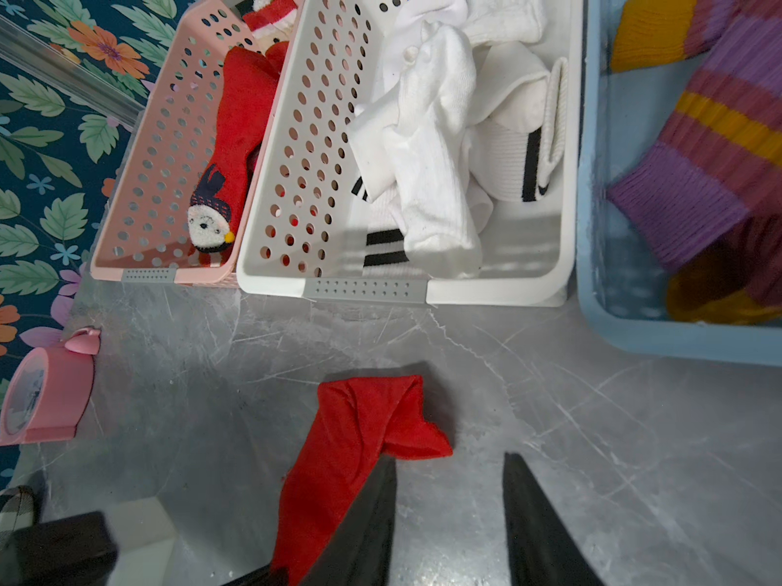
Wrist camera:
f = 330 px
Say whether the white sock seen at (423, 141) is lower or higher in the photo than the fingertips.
Higher.
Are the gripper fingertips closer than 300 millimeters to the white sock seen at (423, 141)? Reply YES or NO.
YES.
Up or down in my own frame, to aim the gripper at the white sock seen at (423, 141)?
Up.
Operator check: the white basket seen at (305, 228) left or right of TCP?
Left.
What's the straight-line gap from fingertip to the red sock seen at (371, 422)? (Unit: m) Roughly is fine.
0.14 meters.
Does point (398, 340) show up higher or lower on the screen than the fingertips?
Higher.
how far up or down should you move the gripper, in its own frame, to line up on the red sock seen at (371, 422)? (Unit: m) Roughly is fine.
0.09 meters down.
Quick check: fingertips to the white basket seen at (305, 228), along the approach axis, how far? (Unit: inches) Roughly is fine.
8 inches.
